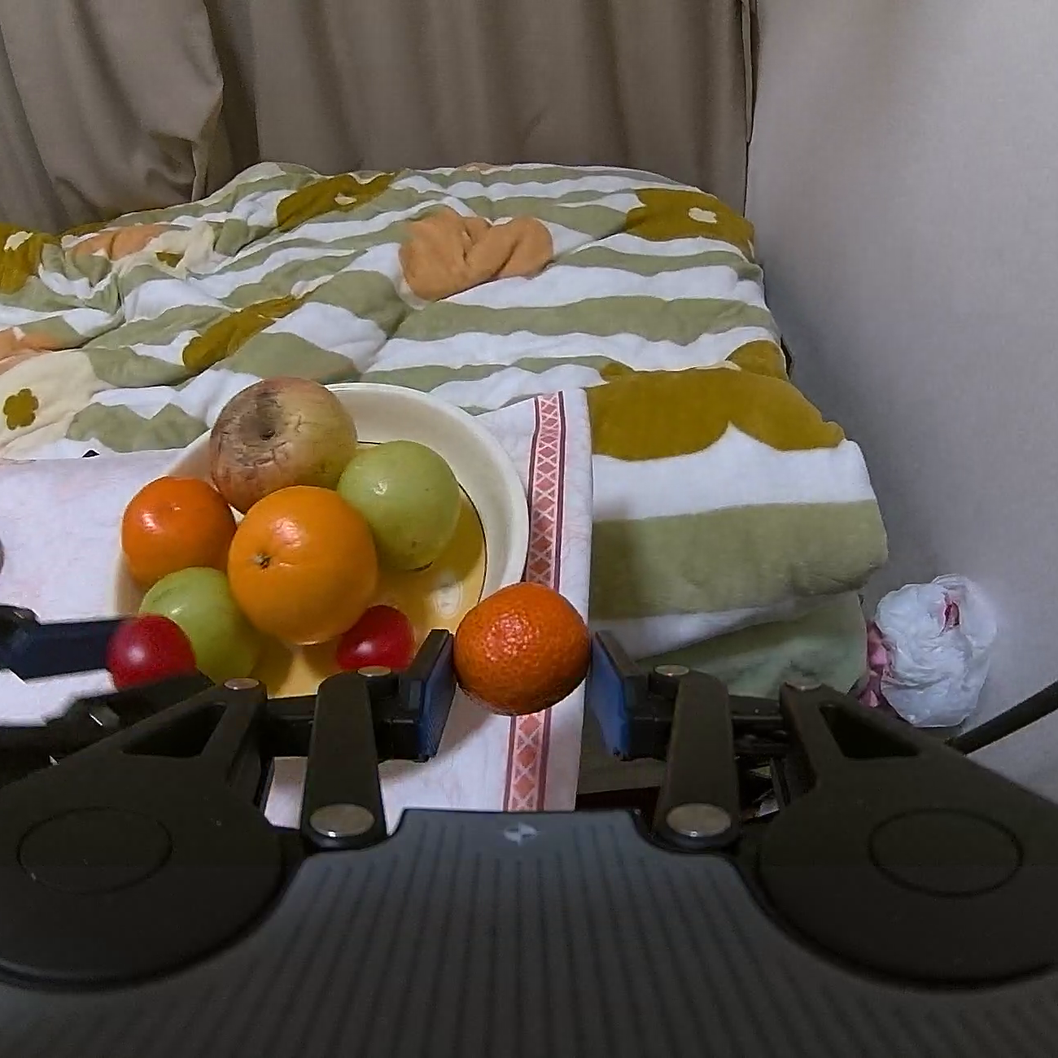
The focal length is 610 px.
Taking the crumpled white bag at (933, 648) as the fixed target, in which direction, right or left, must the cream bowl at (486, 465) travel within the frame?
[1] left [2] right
2
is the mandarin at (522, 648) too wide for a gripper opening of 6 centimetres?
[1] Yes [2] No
2
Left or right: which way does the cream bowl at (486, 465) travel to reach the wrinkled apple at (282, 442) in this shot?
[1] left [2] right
1
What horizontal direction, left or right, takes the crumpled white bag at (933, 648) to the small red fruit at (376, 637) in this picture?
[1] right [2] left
2
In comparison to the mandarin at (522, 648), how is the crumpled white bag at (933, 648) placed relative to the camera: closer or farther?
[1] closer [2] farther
2
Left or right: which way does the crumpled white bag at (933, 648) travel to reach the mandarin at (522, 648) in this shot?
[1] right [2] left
2
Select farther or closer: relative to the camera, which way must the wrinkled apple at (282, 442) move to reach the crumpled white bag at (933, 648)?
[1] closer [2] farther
2
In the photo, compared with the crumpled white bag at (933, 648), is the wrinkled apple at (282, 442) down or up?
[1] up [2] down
1
